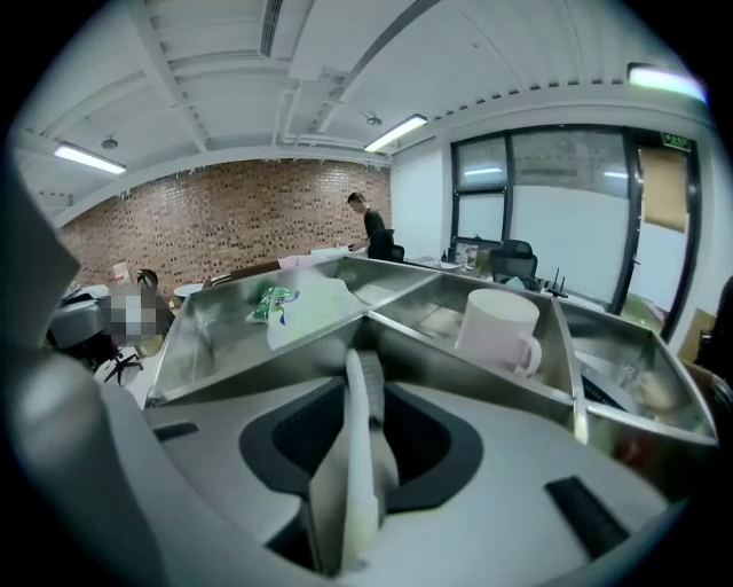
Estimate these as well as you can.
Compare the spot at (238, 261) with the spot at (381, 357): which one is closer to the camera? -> spot at (381, 357)
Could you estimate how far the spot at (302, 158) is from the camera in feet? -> 8.3
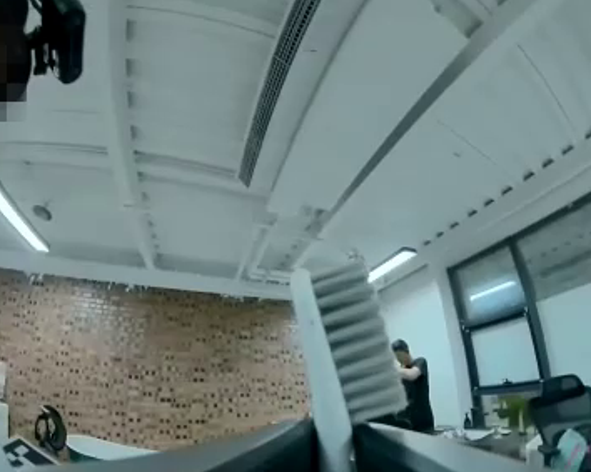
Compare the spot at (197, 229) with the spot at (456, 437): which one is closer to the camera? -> spot at (456, 437)
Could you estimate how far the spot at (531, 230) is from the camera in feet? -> 7.0
